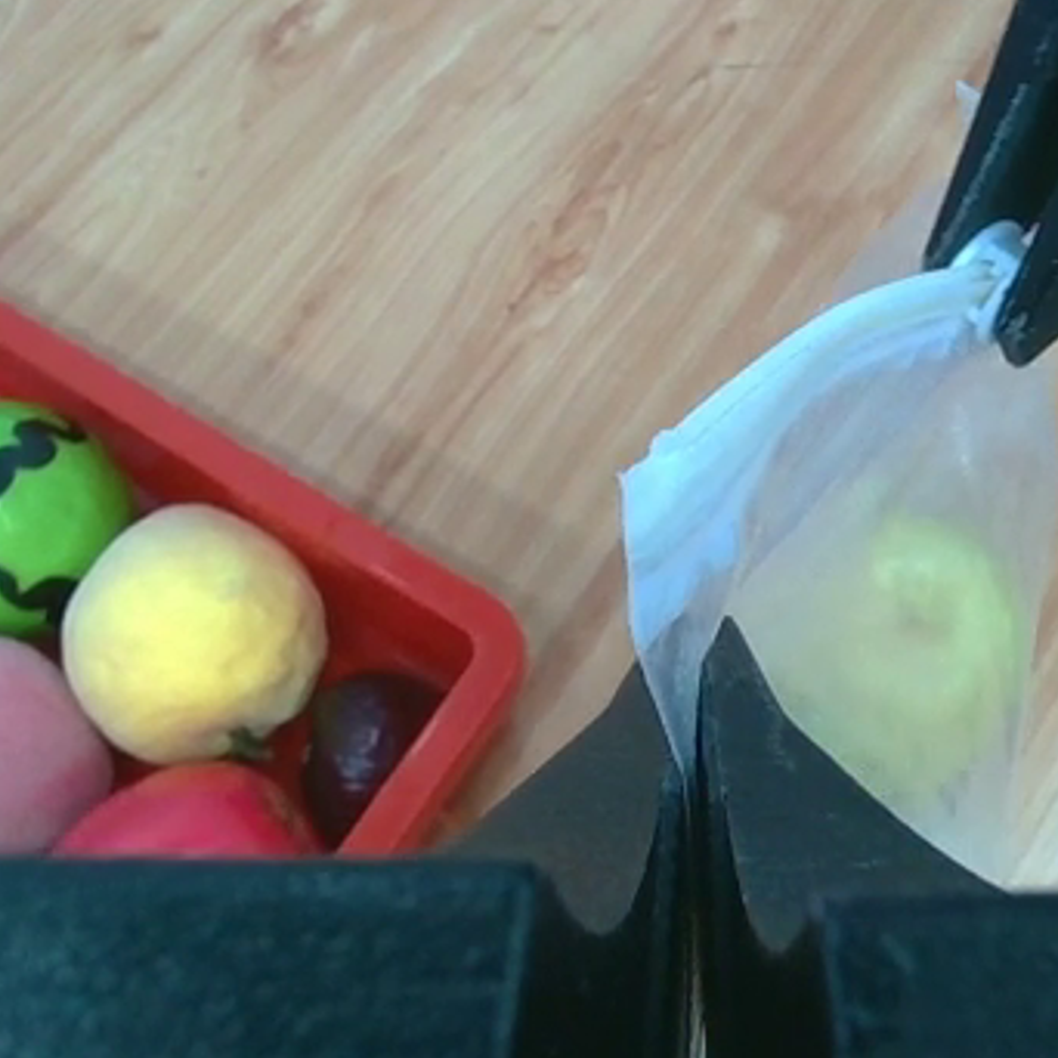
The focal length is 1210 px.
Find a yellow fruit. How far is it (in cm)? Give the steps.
Location: (193, 645)
Edges: (102, 729), (284, 547)
Size in the image = sqrt((284 - 102)**2 + (729 - 547)**2) = 257 px
Real size ~ 7.5 cm
Distance from the camera = focal length * real size / size in the image = 1210 * 7.5 / 257 = 35.3 cm
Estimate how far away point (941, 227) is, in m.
0.157
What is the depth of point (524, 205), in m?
0.516
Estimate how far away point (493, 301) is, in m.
0.496
